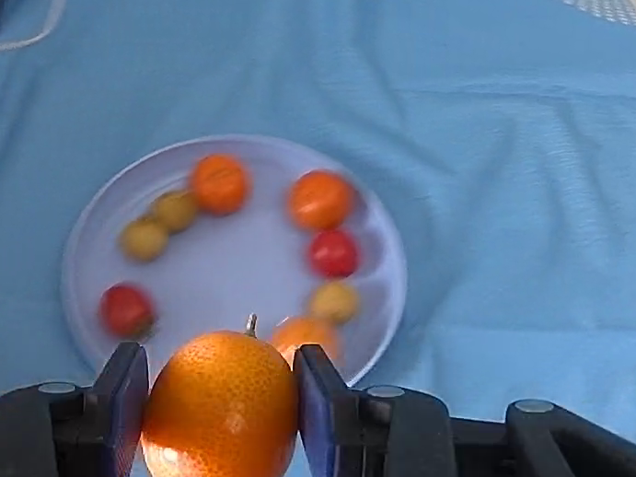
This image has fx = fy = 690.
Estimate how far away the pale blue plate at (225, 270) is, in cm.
40.5
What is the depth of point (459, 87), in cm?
50.7
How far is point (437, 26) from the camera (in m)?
0.549
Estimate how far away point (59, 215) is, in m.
0.436
